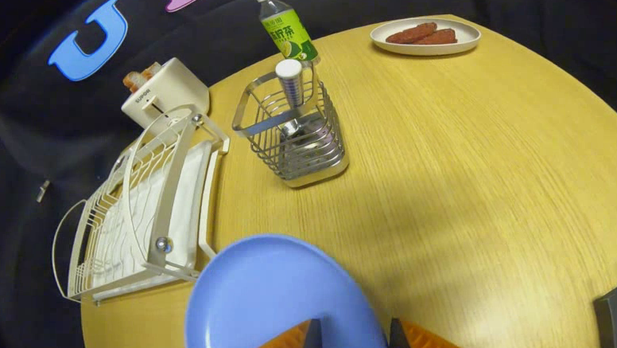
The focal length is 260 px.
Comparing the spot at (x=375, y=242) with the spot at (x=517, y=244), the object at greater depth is the spot at (x=375, y=242).
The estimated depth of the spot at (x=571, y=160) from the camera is 14.0 cm.
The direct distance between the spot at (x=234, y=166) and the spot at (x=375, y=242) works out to 22.4 cm.
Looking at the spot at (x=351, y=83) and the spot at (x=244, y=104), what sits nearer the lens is the spot at (x=244, y=104).
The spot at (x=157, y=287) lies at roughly 26.5 cm from the camera.
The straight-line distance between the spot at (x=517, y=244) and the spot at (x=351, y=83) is 31.8 cm.
